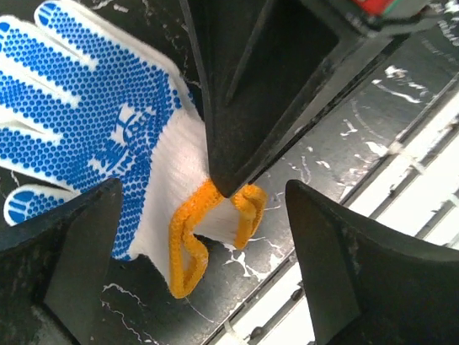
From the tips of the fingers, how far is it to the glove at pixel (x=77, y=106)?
12.2 cm.
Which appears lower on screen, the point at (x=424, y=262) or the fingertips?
The point at (x=424, y=262).
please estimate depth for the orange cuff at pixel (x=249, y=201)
13.7 cm.
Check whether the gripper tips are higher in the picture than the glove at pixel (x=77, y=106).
No.
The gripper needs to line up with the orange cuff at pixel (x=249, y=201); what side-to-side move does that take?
1.9 cm to the right.
